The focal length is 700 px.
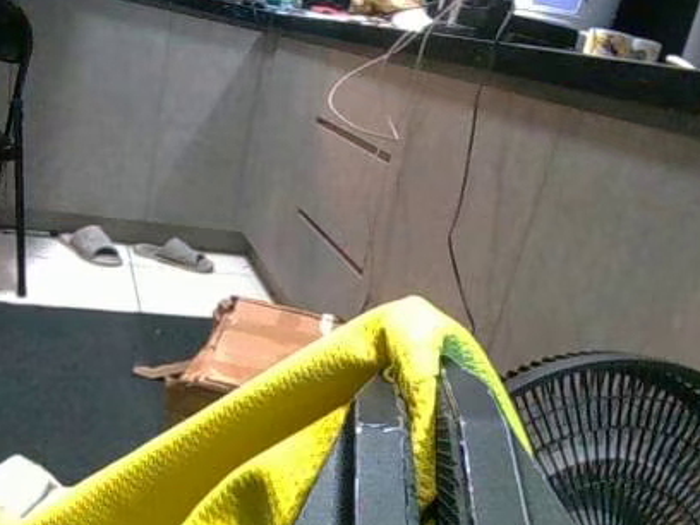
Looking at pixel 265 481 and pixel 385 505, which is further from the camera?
pixel 265 481

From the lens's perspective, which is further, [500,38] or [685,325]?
[500,38]

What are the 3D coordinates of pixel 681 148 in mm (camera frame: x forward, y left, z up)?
(783, -363, 124)

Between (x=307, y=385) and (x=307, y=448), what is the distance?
1.1 cm

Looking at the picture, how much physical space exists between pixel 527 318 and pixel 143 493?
89.9 centimetres

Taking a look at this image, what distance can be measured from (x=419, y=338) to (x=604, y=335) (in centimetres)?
80.6

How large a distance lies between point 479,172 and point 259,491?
104.8 centimetres

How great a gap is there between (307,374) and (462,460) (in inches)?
1.40

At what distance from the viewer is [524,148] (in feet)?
3.344

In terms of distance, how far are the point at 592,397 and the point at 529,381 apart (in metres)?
0.046

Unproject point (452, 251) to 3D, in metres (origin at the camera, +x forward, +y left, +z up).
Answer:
(1.156, -0.166, 0.017)

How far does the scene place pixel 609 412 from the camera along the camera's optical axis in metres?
0.497

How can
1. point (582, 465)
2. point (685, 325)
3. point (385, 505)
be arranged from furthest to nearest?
point (685, 325) > point (582, 465) > point (385, 505)

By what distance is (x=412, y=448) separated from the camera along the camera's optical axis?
0.086 meters

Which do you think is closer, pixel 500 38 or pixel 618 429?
pixel 618 429

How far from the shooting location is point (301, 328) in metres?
1.333

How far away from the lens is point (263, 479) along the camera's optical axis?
10.0 cm

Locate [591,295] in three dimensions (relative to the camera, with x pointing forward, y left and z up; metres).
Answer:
(0.877, -0.299, -0.043)

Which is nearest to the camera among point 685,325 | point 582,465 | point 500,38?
point 582,465

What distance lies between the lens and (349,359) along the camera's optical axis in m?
0.109

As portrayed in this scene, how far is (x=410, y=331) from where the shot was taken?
0.105 metres

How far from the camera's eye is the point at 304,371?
4.40 inches

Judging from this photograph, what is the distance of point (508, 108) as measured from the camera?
1.062 m
